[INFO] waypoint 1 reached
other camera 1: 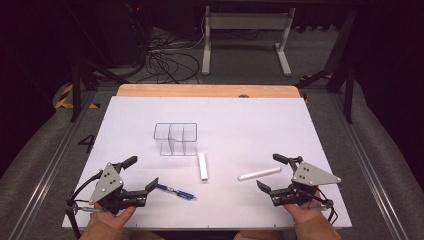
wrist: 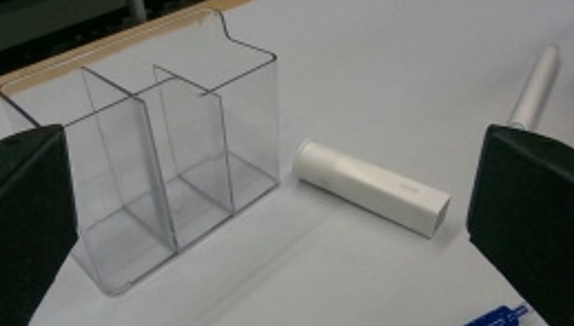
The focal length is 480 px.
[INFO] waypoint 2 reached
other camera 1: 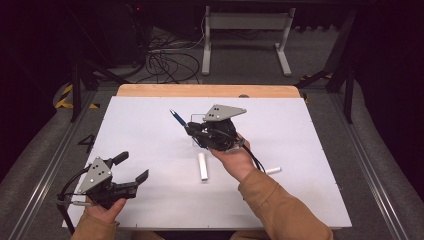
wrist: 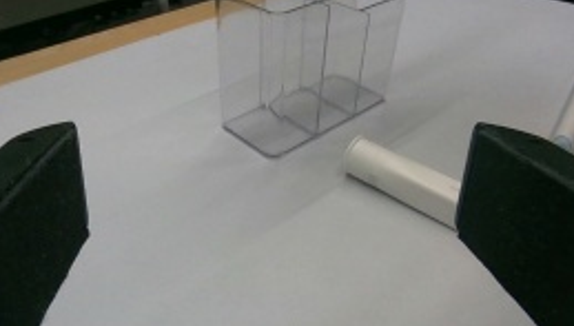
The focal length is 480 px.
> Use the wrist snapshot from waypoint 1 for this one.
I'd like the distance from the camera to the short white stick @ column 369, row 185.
0.277 m
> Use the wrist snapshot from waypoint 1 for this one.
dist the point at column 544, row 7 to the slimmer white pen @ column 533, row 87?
0.193 m
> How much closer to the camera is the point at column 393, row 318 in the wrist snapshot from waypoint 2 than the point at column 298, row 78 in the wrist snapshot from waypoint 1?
0.190 m
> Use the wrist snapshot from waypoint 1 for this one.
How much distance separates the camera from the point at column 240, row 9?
0.572 m
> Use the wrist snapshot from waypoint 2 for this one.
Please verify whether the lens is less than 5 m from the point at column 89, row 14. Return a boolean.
true
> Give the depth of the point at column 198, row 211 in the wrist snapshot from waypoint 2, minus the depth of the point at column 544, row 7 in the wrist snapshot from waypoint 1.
-0.236 m
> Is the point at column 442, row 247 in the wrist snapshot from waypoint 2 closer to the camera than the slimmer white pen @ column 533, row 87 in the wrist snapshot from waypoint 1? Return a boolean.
true
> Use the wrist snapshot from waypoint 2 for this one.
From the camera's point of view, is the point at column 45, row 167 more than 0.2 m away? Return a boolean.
false
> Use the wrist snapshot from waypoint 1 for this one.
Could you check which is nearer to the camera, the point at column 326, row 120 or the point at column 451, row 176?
the point at column 451, row 176
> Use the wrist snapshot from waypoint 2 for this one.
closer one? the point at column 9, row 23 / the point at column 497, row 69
the point at column 497, row 69
